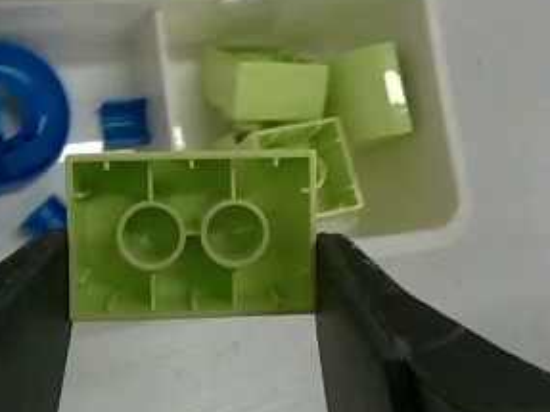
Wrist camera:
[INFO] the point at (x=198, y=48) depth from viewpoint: 28 cm
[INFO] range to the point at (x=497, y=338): 32 cm
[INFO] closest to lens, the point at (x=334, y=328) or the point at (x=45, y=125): the point at (x=334, y=328)
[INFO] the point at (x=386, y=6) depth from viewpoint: 26 cm
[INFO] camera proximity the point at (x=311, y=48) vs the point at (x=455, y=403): the point at (x=455, y=403)
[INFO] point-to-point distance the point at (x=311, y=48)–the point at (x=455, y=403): 24 cm
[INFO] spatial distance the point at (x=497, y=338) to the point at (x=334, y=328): 20 cm
